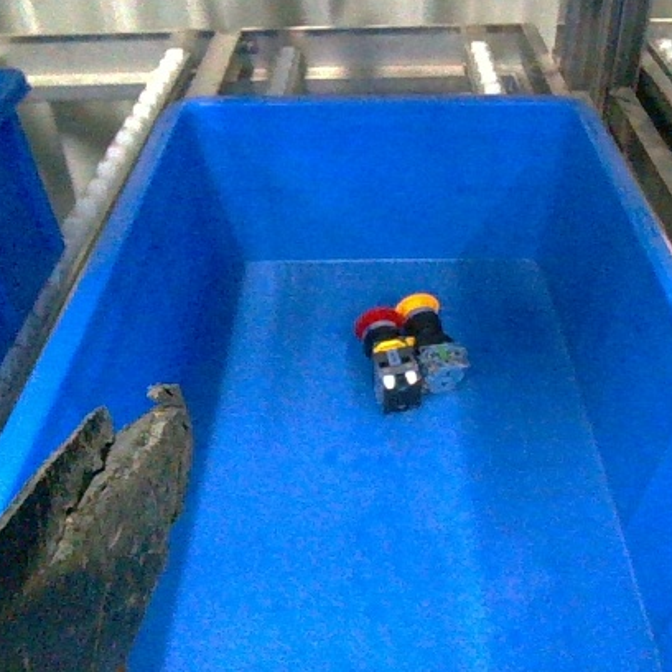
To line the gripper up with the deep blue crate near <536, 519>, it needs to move 78mm right.
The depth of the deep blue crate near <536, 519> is 427mm.
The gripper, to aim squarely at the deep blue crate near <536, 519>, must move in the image down.
